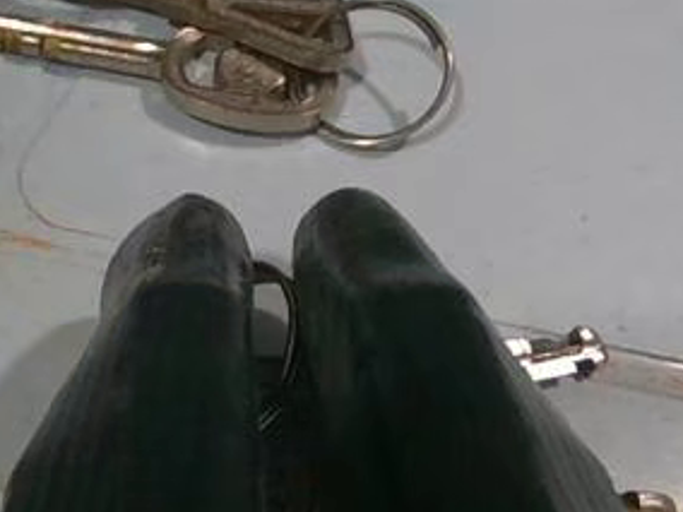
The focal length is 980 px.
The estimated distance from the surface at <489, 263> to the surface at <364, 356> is 48mm.
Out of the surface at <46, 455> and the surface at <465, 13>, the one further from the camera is the surface at <465, 13>.
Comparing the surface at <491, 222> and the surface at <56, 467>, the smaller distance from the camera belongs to the surface at <56, 467>.
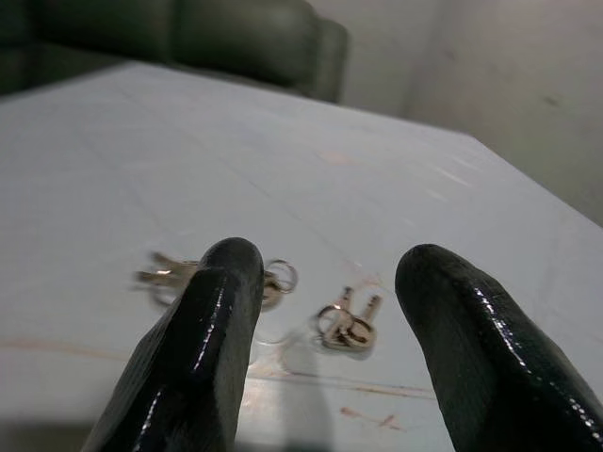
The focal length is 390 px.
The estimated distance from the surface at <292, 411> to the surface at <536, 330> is 133mm.
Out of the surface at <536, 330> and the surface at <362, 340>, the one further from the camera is the surface at <362, 340>.
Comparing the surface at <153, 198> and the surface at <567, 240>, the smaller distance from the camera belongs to the surface at <153, 198>.
